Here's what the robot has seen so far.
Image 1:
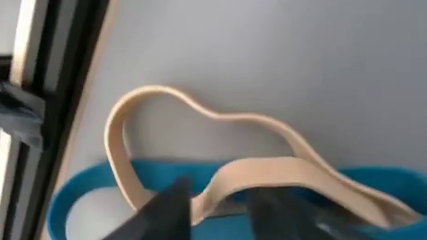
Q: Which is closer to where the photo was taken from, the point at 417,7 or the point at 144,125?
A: The point at 417,7.
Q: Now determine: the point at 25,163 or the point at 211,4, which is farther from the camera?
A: The point at 25,163.
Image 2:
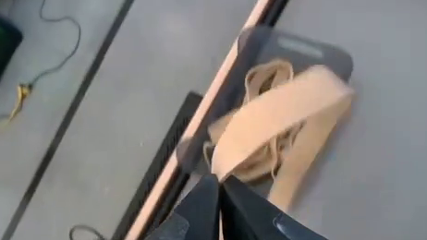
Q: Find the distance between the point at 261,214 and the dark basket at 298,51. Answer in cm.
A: 32.0 cm.
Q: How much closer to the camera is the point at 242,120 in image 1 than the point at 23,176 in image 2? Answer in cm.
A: 166.4 cm.
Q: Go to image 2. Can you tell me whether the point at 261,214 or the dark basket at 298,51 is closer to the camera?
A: The point at 261,214.
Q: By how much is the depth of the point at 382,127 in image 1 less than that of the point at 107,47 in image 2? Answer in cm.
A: 169.3 cm.
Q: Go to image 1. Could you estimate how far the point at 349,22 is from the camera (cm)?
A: 10.2 cm.
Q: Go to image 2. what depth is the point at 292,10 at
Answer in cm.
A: 45.1 cm.
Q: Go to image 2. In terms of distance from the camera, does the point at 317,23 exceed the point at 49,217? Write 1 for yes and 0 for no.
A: 0
